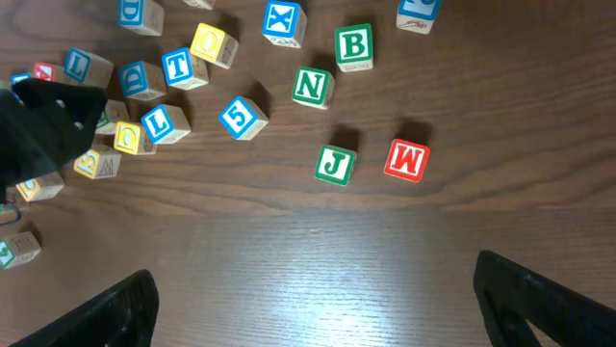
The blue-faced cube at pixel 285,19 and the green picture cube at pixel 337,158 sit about 12.9 cm from each other.
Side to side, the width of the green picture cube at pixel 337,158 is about 3.0 cm.
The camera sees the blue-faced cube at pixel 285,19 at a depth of 27.1 cm.
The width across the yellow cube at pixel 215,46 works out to 4.0 cm.
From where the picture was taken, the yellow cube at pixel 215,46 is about 28.9 cm away.
